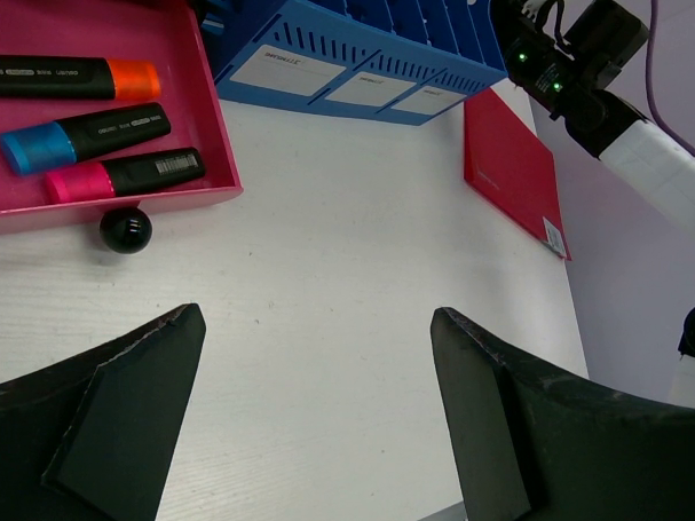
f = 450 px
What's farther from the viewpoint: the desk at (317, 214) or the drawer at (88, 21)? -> desk
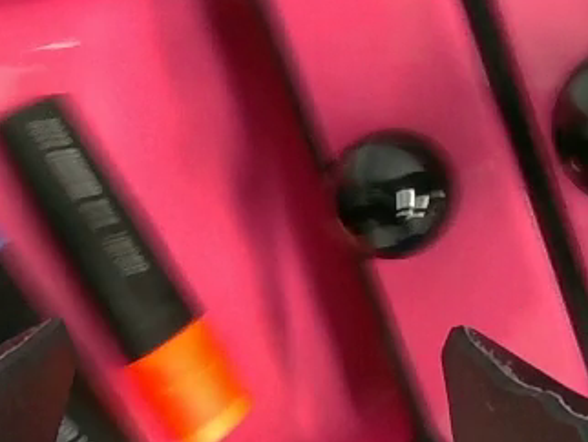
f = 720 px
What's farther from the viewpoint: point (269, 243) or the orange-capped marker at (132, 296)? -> point (269, 243)
